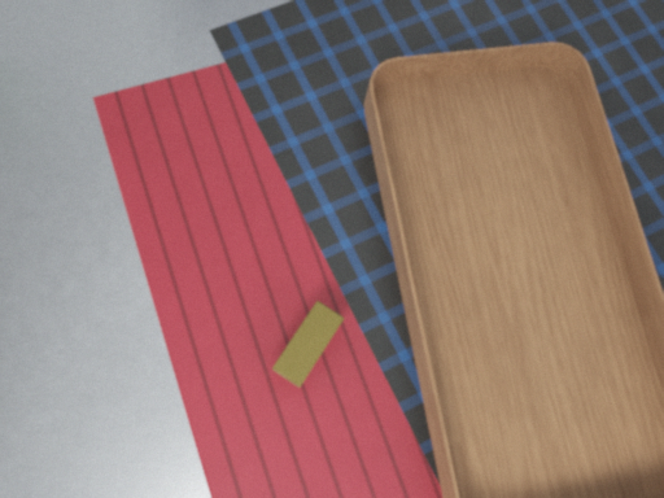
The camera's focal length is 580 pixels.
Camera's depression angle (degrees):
73
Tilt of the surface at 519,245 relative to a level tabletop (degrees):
0
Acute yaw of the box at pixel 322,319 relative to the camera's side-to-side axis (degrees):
57
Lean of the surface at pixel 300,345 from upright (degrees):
90
